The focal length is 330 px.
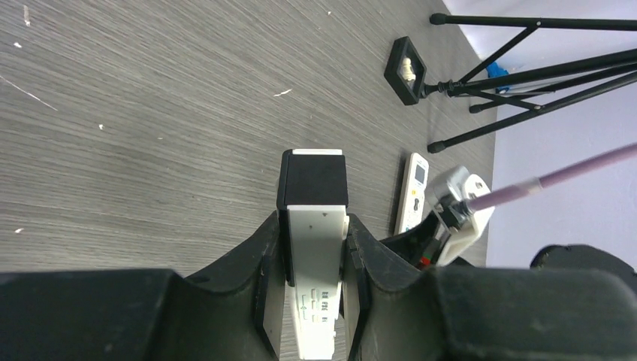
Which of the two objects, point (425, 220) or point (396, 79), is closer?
point (425, 220)

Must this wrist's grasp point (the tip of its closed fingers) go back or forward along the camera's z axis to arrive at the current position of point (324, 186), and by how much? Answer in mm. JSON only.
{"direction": "back", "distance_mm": 34}

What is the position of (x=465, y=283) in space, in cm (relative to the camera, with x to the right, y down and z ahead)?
(1.6, 1.1, 3.5)

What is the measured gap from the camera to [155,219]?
228mm

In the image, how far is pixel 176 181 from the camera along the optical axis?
0.239 metres

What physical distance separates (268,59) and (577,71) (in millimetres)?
447

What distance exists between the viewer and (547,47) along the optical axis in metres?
0.708

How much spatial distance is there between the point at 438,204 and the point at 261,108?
0.172 meters

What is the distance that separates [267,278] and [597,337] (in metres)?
0.076

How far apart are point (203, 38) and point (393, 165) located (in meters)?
0.300

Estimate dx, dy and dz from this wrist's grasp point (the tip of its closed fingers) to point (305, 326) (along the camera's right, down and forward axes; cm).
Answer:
(-0.4, 5.6, 1.8)

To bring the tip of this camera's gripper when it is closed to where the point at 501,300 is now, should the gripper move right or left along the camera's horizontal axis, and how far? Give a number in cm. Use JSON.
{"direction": "right", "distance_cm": 2.2}

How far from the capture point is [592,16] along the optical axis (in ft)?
2.007

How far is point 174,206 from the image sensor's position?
0.238 metres

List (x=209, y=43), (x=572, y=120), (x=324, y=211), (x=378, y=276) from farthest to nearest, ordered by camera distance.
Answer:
(x=572, y=120), (x=209, y=43), (x=324, y=211), (x=378, y=276)

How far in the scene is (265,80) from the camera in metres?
0.299

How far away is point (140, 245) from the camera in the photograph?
0.724 ft

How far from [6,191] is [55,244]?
0.037m

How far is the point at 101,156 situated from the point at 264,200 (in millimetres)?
133

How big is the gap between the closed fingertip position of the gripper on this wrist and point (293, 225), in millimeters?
35

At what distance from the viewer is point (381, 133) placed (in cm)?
43.9

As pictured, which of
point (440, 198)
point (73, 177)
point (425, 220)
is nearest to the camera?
point (73, 177)

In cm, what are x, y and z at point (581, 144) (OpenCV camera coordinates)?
(59.2, -8.2, 72.2)

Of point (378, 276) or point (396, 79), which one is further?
point (396, 79)

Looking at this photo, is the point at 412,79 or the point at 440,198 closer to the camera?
the point at 440,198

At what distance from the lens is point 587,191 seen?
2.276 feet

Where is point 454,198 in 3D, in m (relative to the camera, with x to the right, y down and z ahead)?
(0.095, 0.012, 0.225)
